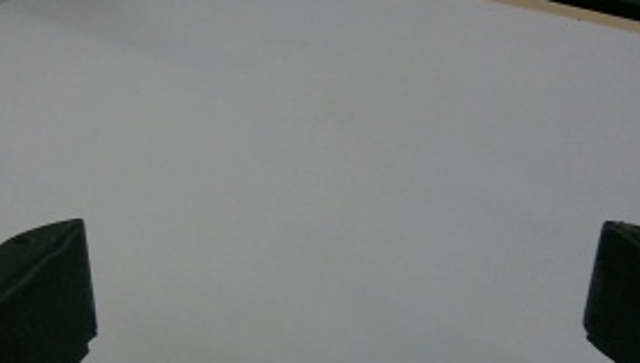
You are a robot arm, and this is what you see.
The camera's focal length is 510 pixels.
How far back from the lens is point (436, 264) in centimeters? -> Looks like 20.0 cm.
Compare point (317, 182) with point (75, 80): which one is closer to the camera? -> Pretty sure it's point (317, 182).
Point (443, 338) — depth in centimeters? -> I'd say 17.5 cm.
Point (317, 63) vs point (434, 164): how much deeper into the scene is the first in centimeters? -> Estimated 6.5 cm.
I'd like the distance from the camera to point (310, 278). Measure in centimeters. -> It's roughly 19.1 cm from the lens.
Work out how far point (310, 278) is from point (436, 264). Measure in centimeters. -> Somewhere around 5.0 cm.
